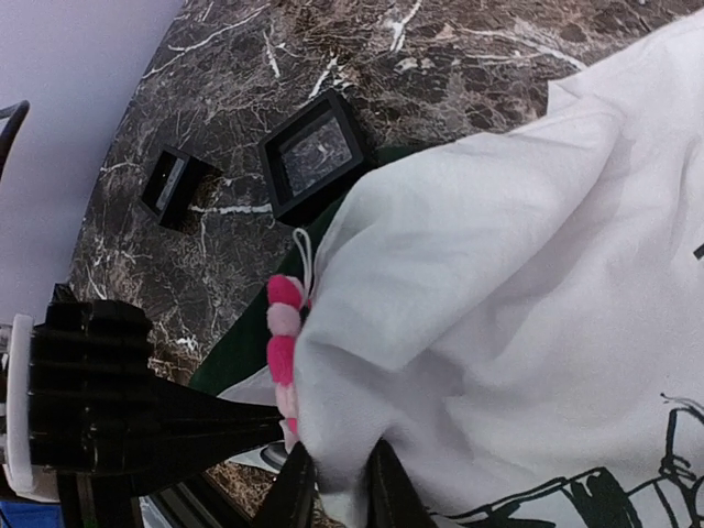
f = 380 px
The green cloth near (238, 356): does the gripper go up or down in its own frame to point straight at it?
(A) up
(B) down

(B) down

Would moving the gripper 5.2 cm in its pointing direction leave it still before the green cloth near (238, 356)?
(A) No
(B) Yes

(B) Yes

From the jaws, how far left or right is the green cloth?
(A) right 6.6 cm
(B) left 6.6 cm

(B) left 6.6 cm

